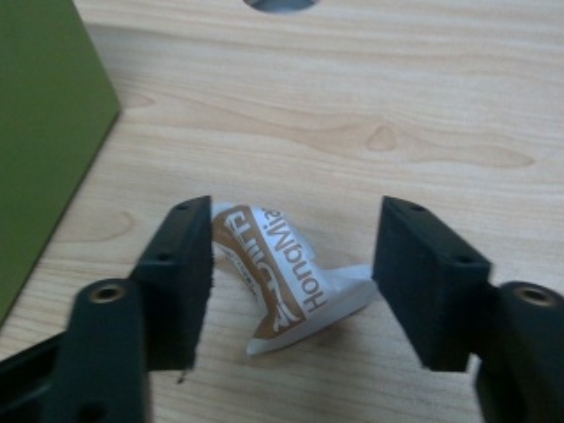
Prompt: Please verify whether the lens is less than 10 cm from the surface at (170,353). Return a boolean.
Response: True

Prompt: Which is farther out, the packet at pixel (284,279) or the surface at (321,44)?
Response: The surface at (321,44) is the more distant one.

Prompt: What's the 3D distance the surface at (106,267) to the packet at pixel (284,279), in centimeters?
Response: Roughly 6.8 cm.

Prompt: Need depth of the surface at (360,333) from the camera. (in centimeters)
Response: That's 12.2 cm.

